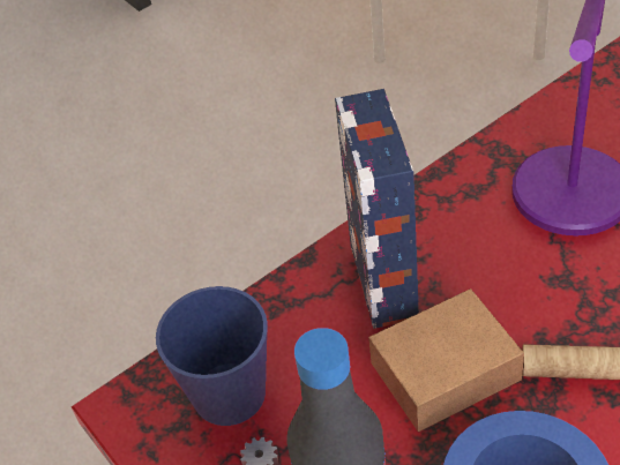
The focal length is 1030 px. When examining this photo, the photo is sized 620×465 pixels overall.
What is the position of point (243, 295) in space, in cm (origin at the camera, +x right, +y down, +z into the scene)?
(-5.2, 4.9, 79.6)

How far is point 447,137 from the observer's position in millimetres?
2336

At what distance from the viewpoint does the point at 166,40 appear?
8.802 feet

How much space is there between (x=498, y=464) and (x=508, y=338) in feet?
0.321

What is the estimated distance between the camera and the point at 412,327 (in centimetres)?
81.9

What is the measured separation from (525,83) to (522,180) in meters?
1.548

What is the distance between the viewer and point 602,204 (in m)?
0.916

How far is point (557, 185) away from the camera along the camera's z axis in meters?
0.937

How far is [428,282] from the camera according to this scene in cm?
89.5

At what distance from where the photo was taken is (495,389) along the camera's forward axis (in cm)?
81.1

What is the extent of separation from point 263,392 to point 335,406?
9.22 inches

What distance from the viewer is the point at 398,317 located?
0.862 metres

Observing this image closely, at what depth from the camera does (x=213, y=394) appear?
76.9cm

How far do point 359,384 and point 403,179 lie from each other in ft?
0.610

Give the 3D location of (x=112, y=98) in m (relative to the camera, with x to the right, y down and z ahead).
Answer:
(-0.490, -0.333, 2.548)

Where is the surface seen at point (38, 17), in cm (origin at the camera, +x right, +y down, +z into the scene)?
(-74.6, -59.1, 281.3)

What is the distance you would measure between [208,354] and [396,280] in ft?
0.538
